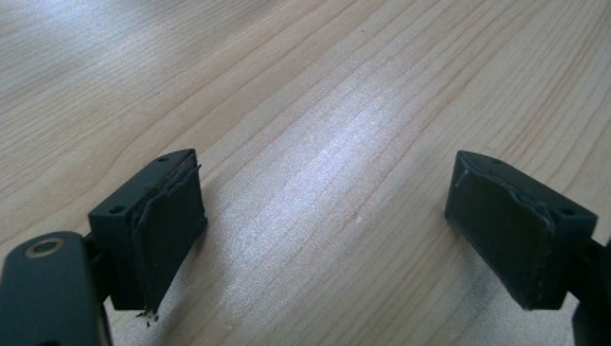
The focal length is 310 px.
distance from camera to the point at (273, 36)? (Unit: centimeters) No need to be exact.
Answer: Estimated at 14 centimeters.
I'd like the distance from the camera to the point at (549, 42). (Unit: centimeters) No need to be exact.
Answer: It's roughly 14 centimeters from the lens.
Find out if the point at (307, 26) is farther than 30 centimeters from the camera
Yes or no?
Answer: no
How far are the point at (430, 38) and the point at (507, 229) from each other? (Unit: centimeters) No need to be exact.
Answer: Around 10 centimeters, point to point.
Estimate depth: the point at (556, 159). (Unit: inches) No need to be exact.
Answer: It's about 4 inches away.
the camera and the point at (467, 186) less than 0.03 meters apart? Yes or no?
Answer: no
